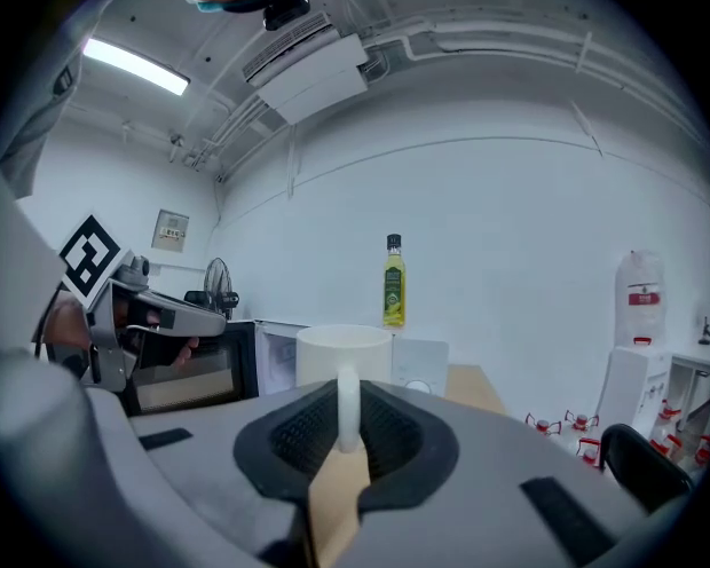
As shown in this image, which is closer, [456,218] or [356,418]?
[356,418]

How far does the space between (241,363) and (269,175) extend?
2086 mm

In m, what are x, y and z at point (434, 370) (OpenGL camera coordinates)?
(0.110, -0.117, -0.209)

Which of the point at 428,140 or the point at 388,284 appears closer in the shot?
the point at 388,284

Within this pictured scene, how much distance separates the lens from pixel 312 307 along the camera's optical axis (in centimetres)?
120.0

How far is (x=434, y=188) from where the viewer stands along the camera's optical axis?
2.999 ft

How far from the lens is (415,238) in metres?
0.94

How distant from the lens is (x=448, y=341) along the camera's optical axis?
2.603 ft

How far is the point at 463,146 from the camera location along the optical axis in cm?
85.4

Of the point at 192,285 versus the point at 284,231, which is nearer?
the point at 284,231

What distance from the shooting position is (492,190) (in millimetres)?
763

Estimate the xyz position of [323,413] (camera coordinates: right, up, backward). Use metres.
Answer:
(-0.017, -0.071, -0.079)

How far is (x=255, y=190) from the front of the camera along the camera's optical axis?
1.78 m

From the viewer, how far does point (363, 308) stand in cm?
102.4

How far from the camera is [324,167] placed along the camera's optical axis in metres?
1.31

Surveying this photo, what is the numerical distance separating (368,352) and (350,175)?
137.6 cm

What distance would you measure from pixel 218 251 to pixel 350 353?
110.52 inches

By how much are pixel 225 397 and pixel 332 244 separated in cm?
104.3

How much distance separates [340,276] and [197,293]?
2108 millimetres

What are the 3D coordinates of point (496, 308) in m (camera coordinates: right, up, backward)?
(0.696, -0.113, -0.710)

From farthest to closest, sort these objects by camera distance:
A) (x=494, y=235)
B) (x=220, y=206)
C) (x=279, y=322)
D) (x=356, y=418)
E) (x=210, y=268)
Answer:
(x=220, y=206) → (x=210, y=268) → (x=494, y=235) → (x=279, y=322) → (x=356, y=418)

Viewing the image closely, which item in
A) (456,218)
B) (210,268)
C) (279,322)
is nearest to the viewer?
(279,322)

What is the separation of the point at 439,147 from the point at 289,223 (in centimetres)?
128.5
